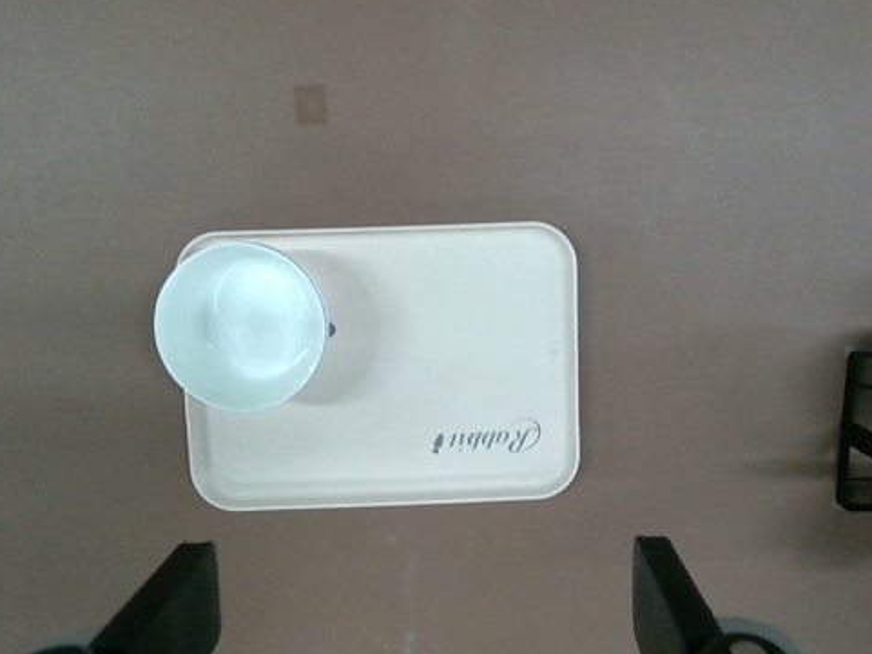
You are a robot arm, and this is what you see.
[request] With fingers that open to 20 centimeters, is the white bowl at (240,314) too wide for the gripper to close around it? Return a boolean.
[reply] False
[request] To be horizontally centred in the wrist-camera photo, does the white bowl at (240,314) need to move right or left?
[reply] right
